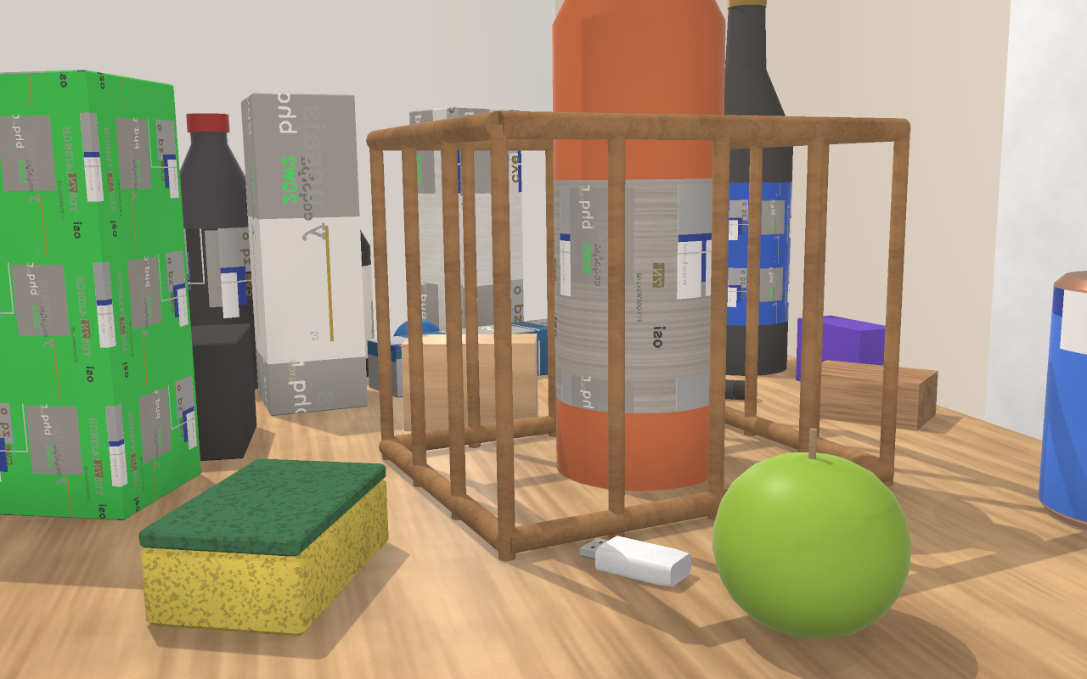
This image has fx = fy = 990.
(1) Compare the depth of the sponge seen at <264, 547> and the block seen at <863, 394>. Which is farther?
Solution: block
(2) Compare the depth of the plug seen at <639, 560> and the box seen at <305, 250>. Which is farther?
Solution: box
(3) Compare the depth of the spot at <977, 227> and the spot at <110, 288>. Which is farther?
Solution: spot at <977, 227>
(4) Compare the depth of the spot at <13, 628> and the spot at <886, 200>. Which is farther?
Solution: spot at <886, 200>
